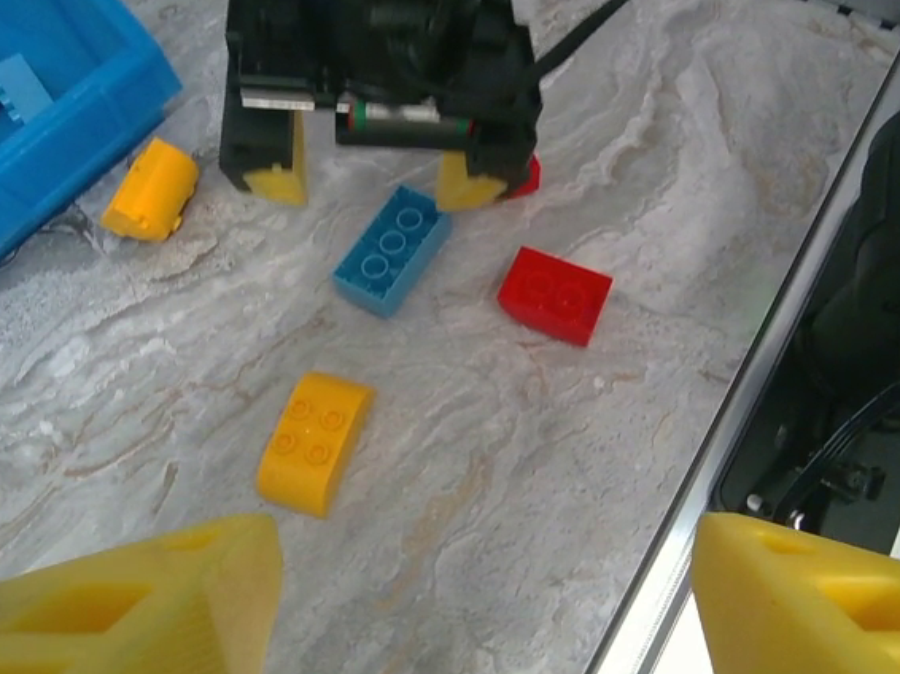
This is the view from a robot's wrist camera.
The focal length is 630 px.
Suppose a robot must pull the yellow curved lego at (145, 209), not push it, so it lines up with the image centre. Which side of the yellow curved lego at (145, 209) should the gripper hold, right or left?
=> right
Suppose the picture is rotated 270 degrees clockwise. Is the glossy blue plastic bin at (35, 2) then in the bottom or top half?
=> bottom
